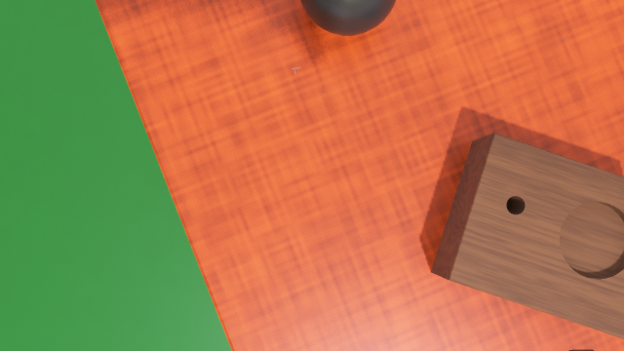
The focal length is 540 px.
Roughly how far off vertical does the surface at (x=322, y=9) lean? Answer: 26 degrees
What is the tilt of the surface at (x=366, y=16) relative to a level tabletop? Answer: 62 degrees
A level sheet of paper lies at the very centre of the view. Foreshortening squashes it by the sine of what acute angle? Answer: 86 degrees
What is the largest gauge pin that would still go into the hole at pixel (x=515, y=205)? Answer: 0.4 inches
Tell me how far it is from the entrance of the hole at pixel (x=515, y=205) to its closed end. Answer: 0.8 inches
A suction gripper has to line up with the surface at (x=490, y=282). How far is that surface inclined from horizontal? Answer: 0 degrees
